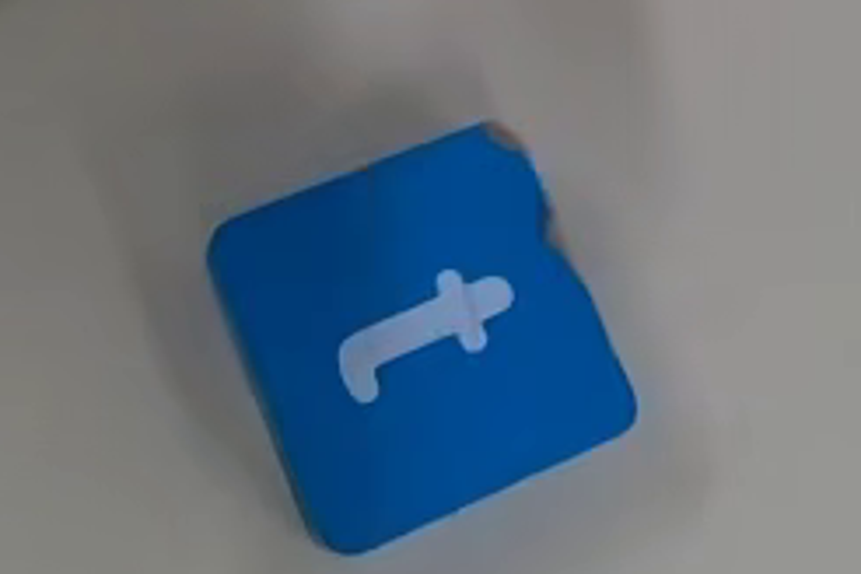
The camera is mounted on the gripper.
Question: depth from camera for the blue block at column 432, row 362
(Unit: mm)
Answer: 129 millimetres.

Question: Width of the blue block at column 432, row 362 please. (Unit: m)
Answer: 0.032 metres.

